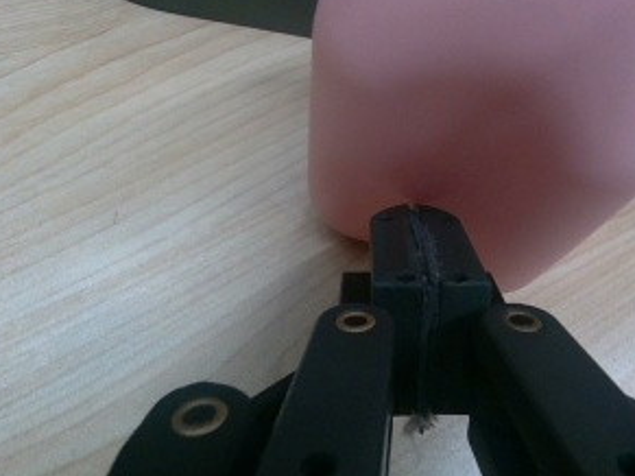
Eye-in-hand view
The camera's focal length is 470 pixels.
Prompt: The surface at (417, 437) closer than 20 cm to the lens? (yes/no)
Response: Yes

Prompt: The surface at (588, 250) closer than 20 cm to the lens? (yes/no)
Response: Yes

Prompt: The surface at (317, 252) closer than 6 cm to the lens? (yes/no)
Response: No

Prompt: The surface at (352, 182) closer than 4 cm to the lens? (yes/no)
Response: No

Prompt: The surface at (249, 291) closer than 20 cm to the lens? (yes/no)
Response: Yes

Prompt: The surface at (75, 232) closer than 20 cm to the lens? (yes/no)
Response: Yes

